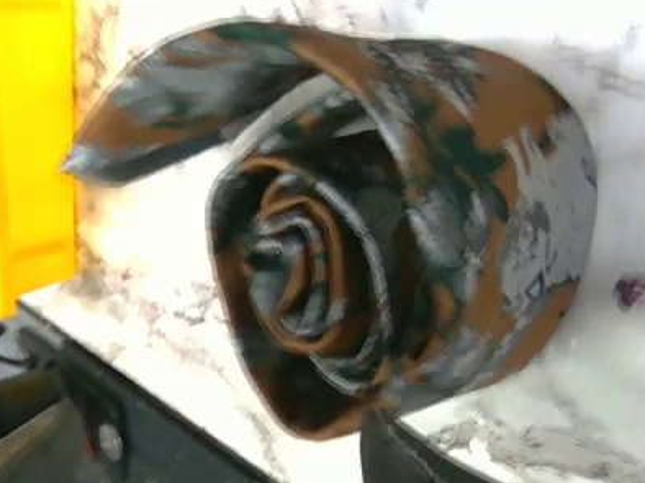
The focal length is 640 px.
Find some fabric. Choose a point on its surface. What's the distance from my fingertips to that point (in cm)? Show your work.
Where the fingertips would meet: pixel (223, 421), depth ≈ 14.9 cm
Fabric: pixel (329, 233), depth ≈ 16.3 cm
Ahead = object depth − fingertip depth = 16.3 − 14.9 = 1.4 cm
Right of the fingertips ≈ 2.6 cm
Down from the fingertips ≈ -4.6 cm
Straight-line distance = √(ahead² + right² + down²) = √(1.4² + 2.6² + (-4.6)²) = 5.5 cm
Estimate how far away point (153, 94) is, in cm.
18.8
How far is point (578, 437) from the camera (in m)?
0.187
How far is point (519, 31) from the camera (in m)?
0.168
